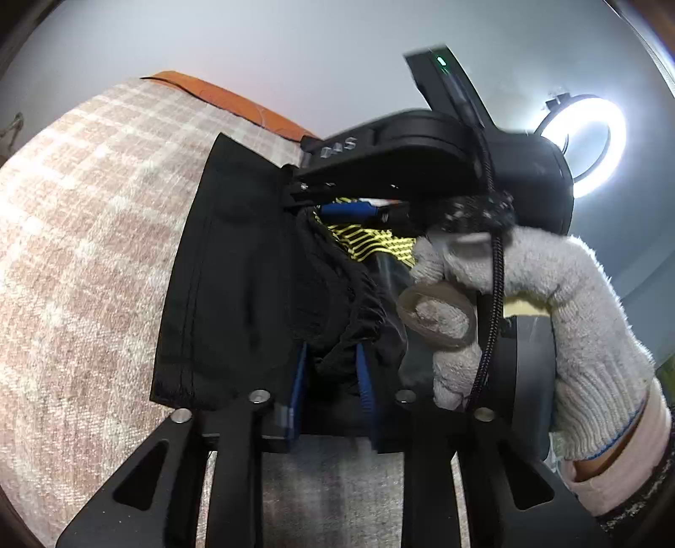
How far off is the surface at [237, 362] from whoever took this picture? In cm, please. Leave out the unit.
10.4
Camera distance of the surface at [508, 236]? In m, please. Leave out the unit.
0.065
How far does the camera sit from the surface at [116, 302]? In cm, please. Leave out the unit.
8.2
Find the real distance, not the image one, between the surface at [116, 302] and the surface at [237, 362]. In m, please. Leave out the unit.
0.062
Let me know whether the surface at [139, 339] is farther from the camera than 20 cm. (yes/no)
No.
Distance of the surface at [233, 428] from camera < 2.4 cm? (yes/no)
No.
